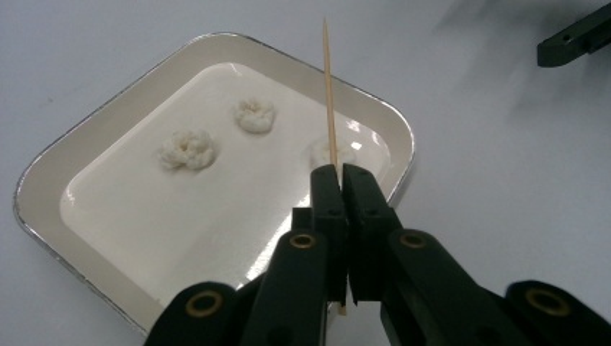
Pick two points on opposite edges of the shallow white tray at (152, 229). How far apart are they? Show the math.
Real size ≈ 15.1 cm
Opposite edges: (72, 270), (324, 82)
Size in the image = √((324 - 72)² + (270 - 82)²) = 314 px
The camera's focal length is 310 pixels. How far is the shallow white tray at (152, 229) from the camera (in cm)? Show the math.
Distance = focal length × real size / size in the image = 310 × 15.1 / 314 = 14.9 cm
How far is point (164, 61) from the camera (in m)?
0.182
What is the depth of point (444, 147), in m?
0.180
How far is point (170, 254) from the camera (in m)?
0.143
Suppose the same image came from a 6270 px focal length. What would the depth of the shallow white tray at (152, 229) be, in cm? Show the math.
Distance = focal length × real size / size in the image = 6270 × 15.1 / 314 = 301.5 cm
